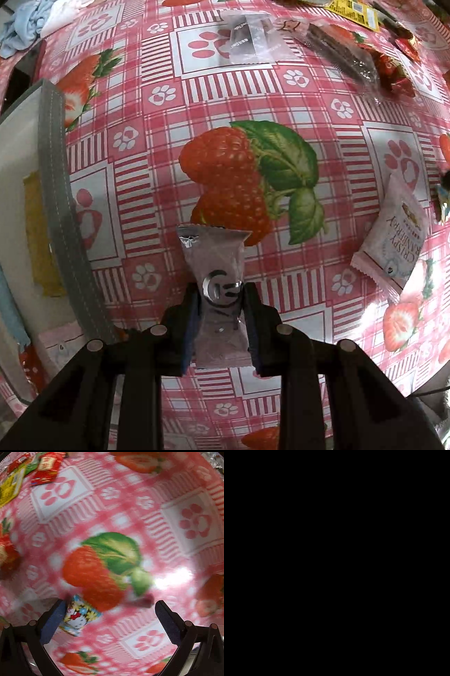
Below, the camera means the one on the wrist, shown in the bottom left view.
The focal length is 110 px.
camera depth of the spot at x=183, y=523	11.6 centimetres.
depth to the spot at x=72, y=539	11.6 centimetres.
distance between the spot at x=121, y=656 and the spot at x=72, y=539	21.0 centimetres.
